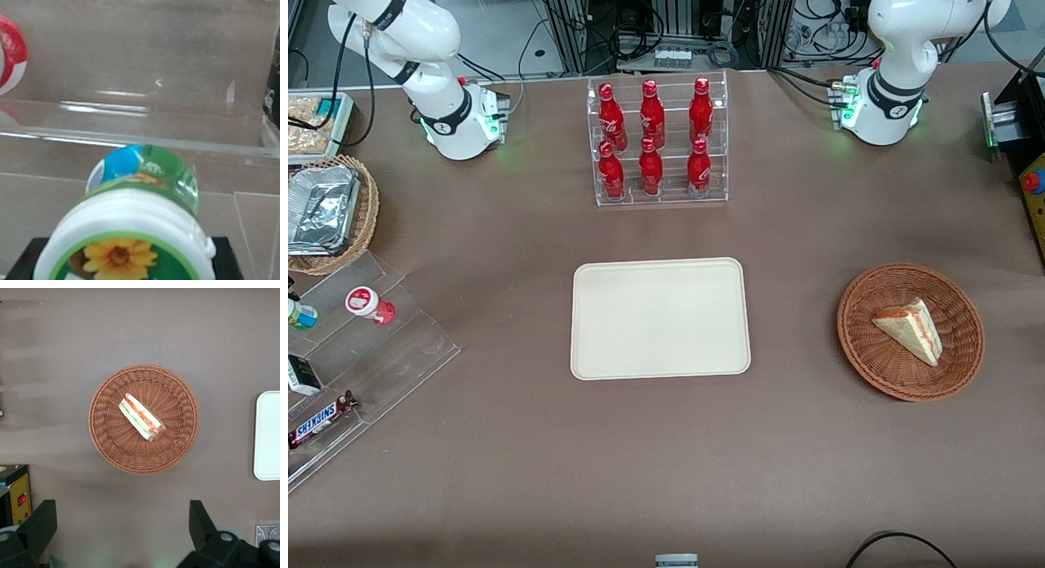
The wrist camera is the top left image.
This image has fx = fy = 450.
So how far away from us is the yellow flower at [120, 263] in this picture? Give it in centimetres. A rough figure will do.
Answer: 13 cm.
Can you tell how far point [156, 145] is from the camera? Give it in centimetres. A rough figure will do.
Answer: 21 cm.
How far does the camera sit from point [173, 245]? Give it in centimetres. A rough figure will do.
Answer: 13 cm.
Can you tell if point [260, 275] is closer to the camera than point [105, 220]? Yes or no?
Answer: No.
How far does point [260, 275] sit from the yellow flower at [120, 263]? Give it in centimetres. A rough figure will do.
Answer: 13 cm.
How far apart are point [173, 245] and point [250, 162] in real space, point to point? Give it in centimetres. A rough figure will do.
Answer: 10 cm.
